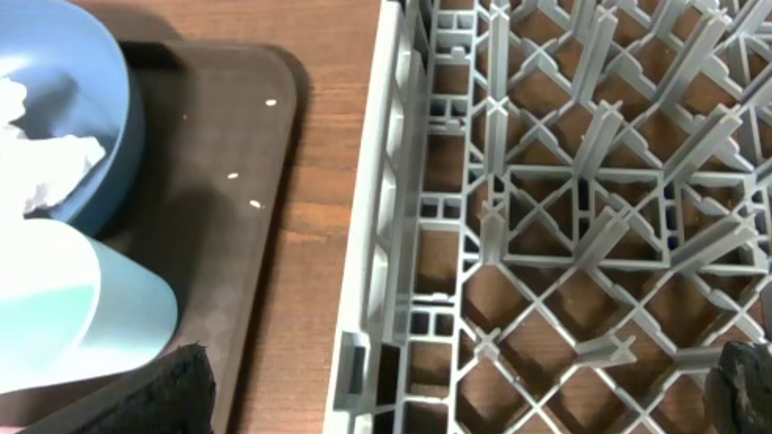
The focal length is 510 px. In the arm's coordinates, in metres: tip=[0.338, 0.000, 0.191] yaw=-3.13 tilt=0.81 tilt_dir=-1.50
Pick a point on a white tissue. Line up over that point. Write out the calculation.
White tissue: pixel (21, 173)
Where the gripper would land: (477, 397)
Offset right in the image ≈ -0.266 m
Offset up in the image ≈ 0.121 m
Image right, in the arm's axes = (cos(yaw), sin(yaw)) = (cos(-3.13), sin(-3.13)) = (-1.000, -0.012)
Image up, in the arm's axes = (-sin(yaw), cos(yaw)) = (0.012, -1.000)
Move = offset right * image right + offset up * image up = -0.266 * (-1.000, -0.012) + 0.121 * (0.012, -1.000) = (0.267, -0.118) m
New position = tip + move = (0.338, 0.000) + (0.267, -0.118) = (0.605, -0.118) m
Length of the move = sqrt(0.267^2 + (-0.118)^2) = 0.292 m
Lined up already (within 0.02 m)? 0.292 >= 0.02, so no
